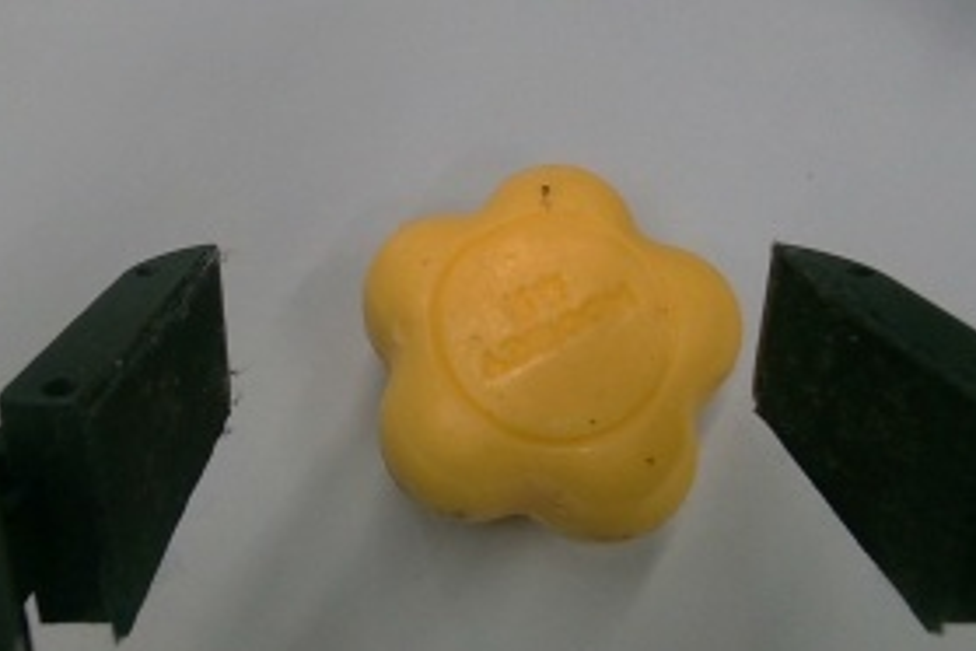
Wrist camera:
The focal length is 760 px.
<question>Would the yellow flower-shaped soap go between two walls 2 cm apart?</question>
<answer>No.</answer>
